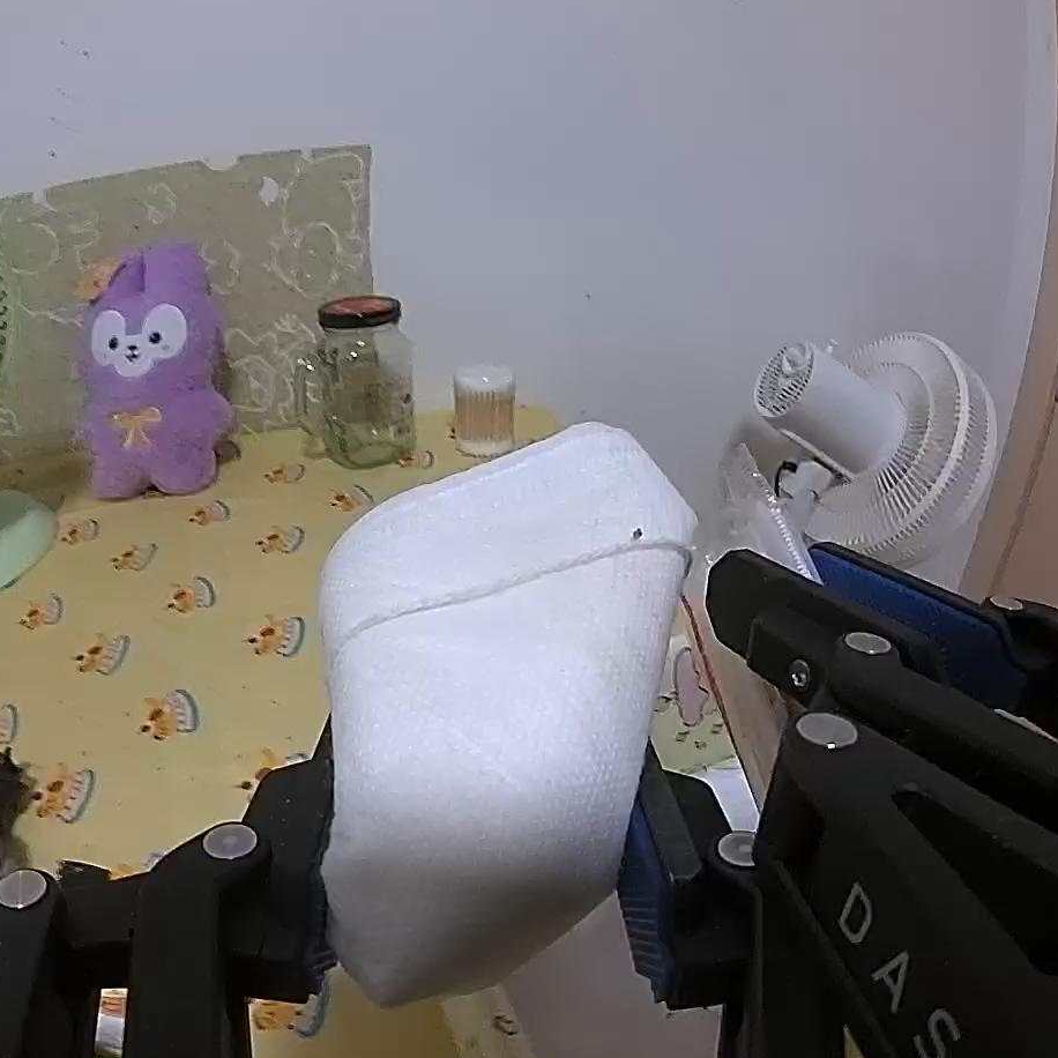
> Quick check: width of the white towel at 494,613? In millimetres, please. Number only.
44
> Determine whether the purple plush bunny at 155,425 or the white towel at 494,613 is closer to the camera.
white towel
